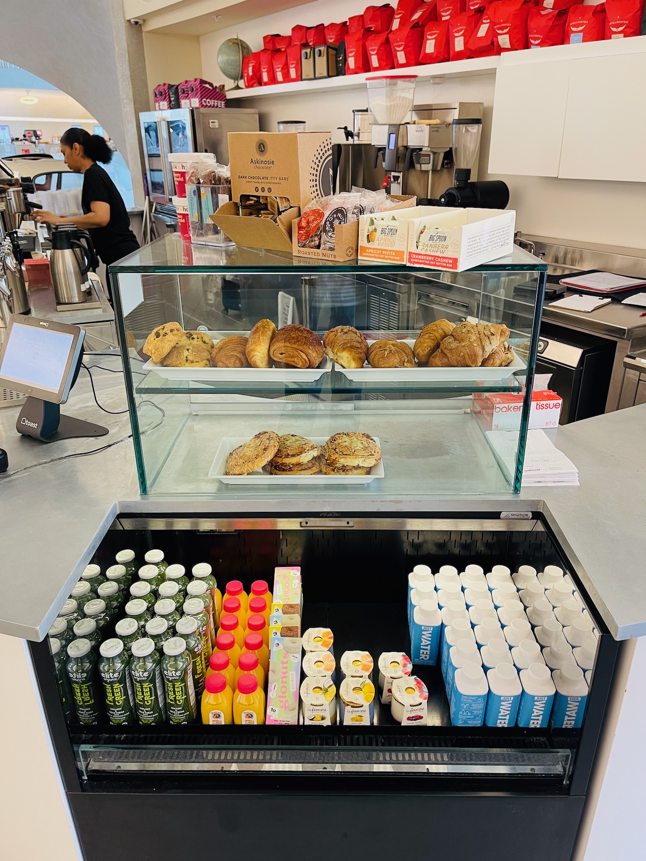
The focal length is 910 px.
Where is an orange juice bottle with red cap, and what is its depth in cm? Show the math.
Pixel: (249, 701)
Endpoints: (248, 672), (249, 722)
Span in the image = √((249 - 248)² + (722 - 672)²) = 50 px
True span ≈ 10.6 cm
Depth = focal length × true span / span in the image = 910 × 10.6 / 50 = 192.9 cm
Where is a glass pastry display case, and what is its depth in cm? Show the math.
Pixel: (324, 372)
Endpoints: (127, 365), (530, 382)
Span in the image = √((530 - 127)² + (382 - 365)²) = 403 px
True span ≈ 91.3 cm
Depth = focal length × true span / span in the image = 910 × 91.3 / 403 = 206.2 cm
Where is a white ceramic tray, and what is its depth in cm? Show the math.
Pixel: (430, 373)
Endpoints: (334, 369), (523, 369)
Span in the image = 523 - 334 = 189 px
True span ≈ 41.9 cm
Depth = focal length × true span / span in the image = 910 × 41.9 / 189 = 201.7 cm
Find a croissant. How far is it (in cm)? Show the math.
Pixel: (468, 345)
Endpoints: (428, 363), (506, 327)
Span in the image = √((506 - 428)² + (363 - 327)²) = 86 px
True span ≈ 19.0 cm
Depth = focal length × true span / span in the image = 910 × 19.0 / 86 = 201.0 cm
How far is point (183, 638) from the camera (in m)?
1.966
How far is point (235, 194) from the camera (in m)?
2.169
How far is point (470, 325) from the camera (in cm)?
201.3
